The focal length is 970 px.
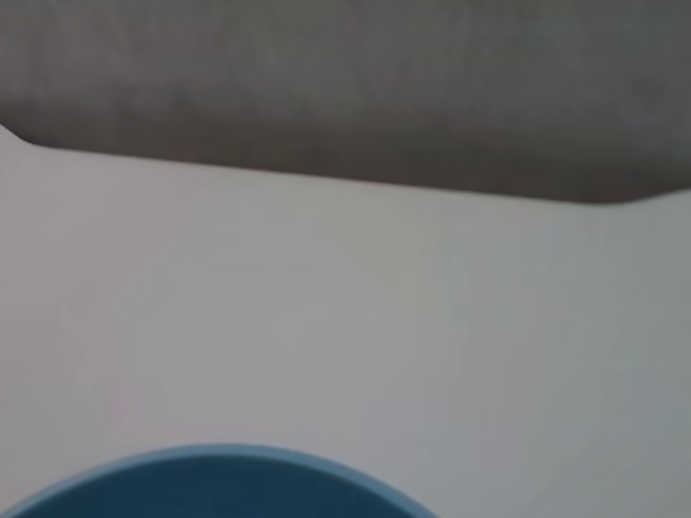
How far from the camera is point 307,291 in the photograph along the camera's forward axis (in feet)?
1.460

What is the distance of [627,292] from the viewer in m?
0.432

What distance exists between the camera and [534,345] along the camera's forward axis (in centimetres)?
40.8

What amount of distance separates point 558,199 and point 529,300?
0.110m

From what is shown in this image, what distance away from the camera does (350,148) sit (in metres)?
0.539

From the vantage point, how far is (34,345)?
42.3 centimetres

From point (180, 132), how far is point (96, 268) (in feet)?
0.416

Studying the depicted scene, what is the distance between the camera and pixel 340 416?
38.0cm

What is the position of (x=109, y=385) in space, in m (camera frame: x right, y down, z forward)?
(-0.098, 0.053, 0.401)

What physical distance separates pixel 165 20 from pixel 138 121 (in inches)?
2.85

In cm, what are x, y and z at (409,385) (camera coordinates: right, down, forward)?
(2.6, 5.1, 39.2)

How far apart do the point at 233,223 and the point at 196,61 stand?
10.0 cm

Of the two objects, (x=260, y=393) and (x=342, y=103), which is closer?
(x=260, y=393)

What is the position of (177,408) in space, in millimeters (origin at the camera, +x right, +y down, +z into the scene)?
(-68, 60, 388)

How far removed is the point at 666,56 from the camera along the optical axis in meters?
0.462

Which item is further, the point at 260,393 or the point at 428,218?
the point at 428,218

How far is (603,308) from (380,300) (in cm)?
9.7

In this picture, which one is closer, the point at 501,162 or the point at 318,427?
the point at 318,427

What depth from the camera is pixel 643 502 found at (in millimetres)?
341

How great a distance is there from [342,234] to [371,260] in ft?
0.084

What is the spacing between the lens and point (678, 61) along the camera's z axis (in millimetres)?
461
